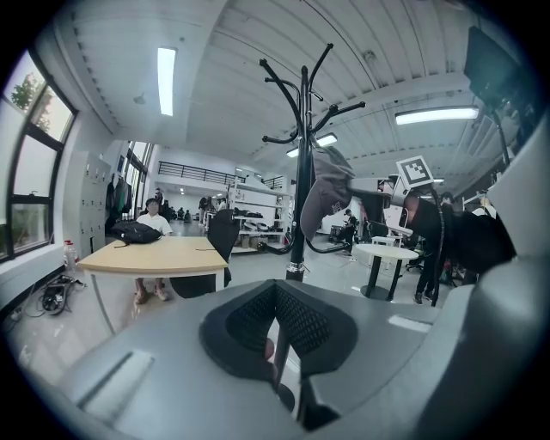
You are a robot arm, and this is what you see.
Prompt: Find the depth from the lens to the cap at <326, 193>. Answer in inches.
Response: approx. 11.0 in

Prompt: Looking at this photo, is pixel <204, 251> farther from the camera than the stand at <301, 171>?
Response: yes

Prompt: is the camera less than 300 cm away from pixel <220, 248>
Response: yes

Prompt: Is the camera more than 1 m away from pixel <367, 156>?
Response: yes

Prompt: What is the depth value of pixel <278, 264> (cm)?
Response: approx. 294.7 cm

